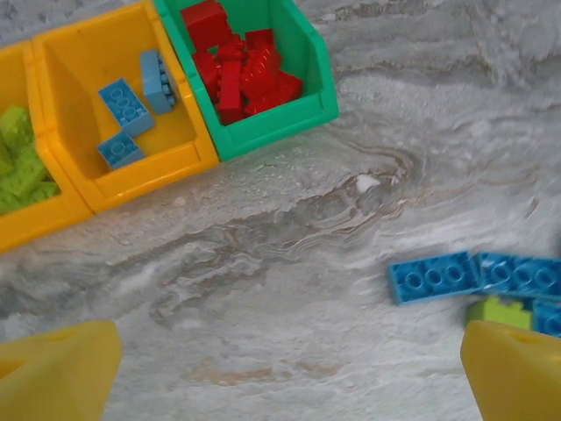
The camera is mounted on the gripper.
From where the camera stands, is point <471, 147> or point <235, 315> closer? Point <235, 315> is in front.
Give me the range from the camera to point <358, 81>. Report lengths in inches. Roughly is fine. 15 inches from the camera.
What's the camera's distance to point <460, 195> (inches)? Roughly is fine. About 12 inches from the camera.
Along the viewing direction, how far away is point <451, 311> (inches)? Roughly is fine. Its depth is about 11 inches.
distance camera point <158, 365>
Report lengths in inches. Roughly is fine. I'd estimate 11 inches.
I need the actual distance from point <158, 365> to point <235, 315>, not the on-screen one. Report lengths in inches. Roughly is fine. They're about 3 inches apart.
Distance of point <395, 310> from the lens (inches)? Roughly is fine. That's 11 inches.
